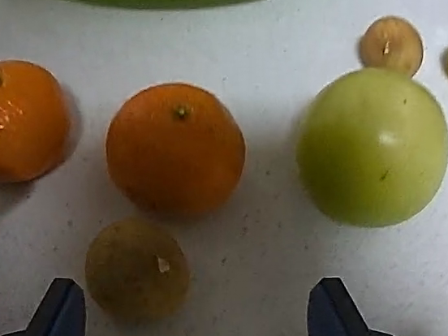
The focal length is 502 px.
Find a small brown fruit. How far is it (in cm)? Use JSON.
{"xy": [136, 268], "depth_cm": 12.4}
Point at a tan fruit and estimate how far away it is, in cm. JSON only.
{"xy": [391, 44], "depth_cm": 18.2}
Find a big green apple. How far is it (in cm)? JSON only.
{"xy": [371, 145], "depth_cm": 13.2}
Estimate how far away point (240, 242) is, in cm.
15.4
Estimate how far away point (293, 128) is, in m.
0.18
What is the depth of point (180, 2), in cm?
22.6
